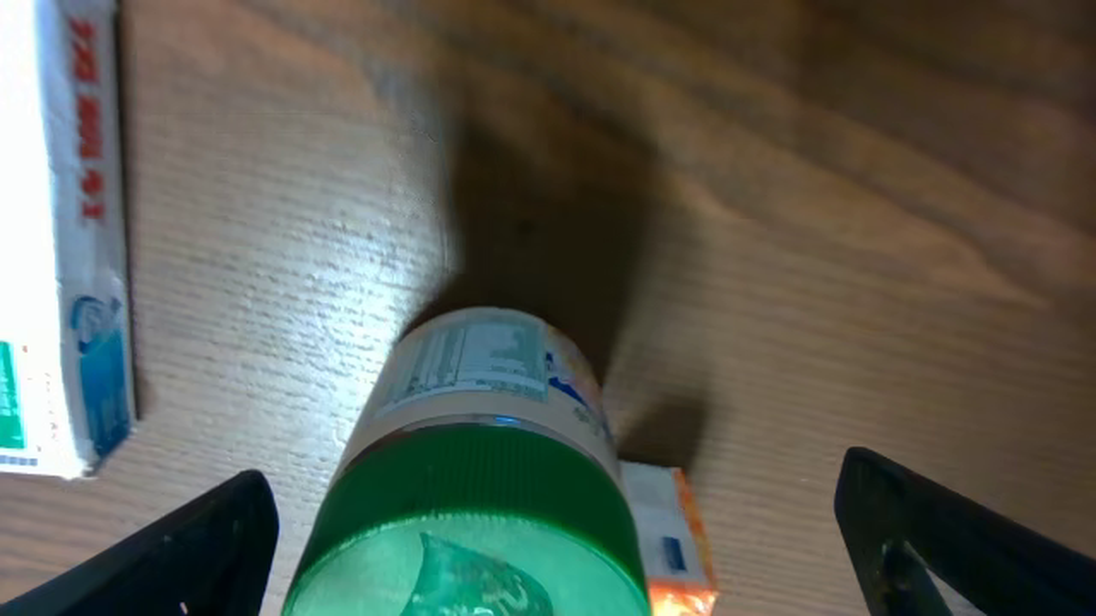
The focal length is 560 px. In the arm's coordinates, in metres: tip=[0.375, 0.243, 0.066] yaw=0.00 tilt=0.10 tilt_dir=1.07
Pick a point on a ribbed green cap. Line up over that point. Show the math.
Ribbed green cap: pixel (473, 521)
Going straight down, the gripper lands at: (541, 509)
Error right in the image ~ -0.011 m
Error up in the image ~ 0.004 m
Image right, in the arm's axes = (cos(yaw), sin(yaw)) = (cos(0.00), sin(0.00)) = (1.000, 0.000)
Image up, in the arm's axes = (-sin(yaw), cos(yaw)) = (0.000, 1.000)
Move = error right * image right + error up * image up = -0.011 * (1.000, 0.000) + 0.004 * (0.000, 1.000) = (-0.011, 0.004) m
Target = tip + move = (0.375, 0.243) + (-0.011, 0.004) = (0.364, 0.247) m
Length of the move = sqrt((-0.011)**2 + 0.004**2) = 0.012 m
Lined up already (within 0.02 m)? 0.012 < 0.02, so yes
